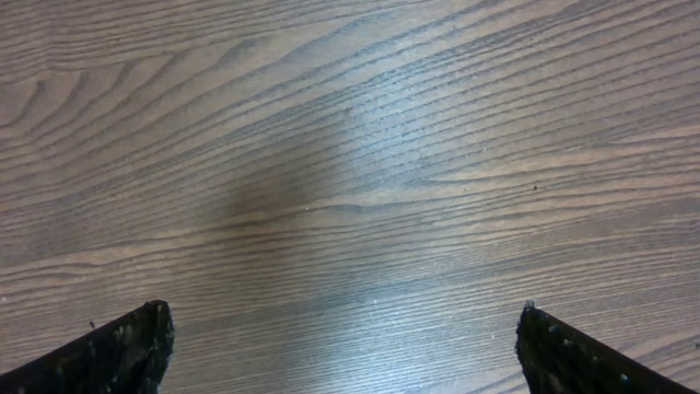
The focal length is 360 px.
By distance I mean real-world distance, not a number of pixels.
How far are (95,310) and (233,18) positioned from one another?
9.29 inches

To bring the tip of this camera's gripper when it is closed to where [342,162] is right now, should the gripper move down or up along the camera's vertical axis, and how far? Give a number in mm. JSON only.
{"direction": "up", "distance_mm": 59}

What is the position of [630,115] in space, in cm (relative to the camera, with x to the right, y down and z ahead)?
(20.6, -6.1, 26.0)

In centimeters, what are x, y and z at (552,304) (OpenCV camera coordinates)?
(15.8, 8.4, 27.7)

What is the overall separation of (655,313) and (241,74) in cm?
36.7

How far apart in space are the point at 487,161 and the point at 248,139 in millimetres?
173

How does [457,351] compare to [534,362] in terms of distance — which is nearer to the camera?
[534,362]

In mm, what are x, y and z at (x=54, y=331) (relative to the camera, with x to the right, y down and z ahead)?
(-223, 100, 265)

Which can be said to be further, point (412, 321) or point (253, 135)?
point (412, 321)

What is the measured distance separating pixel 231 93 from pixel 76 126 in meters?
0.11

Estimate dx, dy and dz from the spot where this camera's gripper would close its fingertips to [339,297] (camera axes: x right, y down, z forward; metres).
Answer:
(-0.008, 0.042, 0.174)

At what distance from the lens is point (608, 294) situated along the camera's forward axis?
0.910 feet

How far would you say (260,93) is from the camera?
24.8 cm

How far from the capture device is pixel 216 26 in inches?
9.52

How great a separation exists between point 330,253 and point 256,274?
58 millimetres

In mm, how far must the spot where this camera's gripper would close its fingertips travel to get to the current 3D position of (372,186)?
170

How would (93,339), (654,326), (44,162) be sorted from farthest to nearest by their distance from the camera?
(654,326) > (44,162) > (93,339)

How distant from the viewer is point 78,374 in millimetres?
63

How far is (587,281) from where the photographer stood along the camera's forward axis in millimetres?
275

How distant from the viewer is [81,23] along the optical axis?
0.783 feet

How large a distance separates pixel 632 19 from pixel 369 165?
0.21 m

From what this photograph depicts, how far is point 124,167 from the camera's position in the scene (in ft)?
0.82

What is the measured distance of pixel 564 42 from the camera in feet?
0.82

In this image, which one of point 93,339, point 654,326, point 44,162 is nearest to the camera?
point 93,339

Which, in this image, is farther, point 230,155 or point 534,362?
point 230,155

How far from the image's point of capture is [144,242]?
0.26 metres

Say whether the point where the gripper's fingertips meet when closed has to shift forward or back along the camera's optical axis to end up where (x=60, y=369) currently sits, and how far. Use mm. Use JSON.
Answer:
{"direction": "back", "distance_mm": 36}
